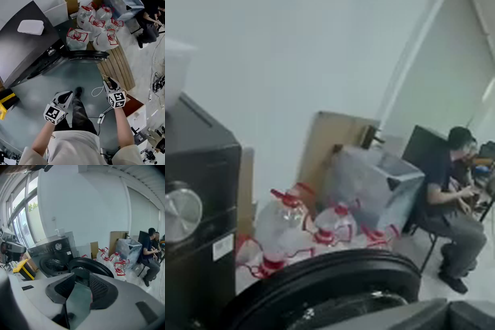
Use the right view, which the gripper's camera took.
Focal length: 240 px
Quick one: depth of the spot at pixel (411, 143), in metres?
2.296 metres
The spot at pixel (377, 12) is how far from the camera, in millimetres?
1366 millimetres
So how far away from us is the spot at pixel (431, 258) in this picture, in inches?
83.7 inches
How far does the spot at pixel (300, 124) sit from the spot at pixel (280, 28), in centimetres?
53.3 centimetres
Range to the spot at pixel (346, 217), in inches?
54.4 inches
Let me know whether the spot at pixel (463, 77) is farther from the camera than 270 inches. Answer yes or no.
no
